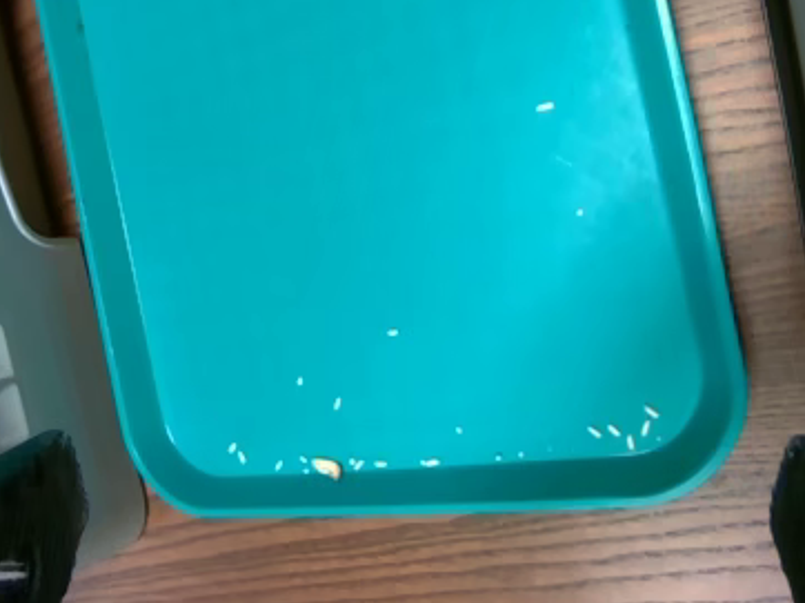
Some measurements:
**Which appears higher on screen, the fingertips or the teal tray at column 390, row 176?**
The teal tray at column 390, row 176

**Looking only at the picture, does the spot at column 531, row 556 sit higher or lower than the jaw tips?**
Lower

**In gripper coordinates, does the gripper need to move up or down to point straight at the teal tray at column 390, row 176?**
down

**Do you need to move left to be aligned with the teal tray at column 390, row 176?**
Yes

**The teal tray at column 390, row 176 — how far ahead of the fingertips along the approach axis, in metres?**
0.22

